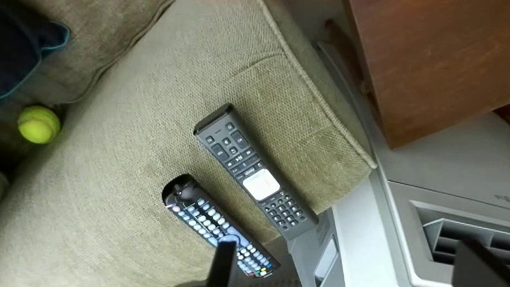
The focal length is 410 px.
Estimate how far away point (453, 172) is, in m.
0.67
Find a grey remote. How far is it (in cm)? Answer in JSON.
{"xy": [241, 158], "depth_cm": 44.4}
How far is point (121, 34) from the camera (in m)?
0.64
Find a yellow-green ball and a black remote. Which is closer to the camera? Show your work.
Yellow-green ball: at (37, 125), depth ≈ 67.7 cm
Black remote: at (207, 218), depth ≈ 48.1 cm
Comparison: 48.1 < 67.7
Answer: black remote
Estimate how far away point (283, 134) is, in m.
0.46
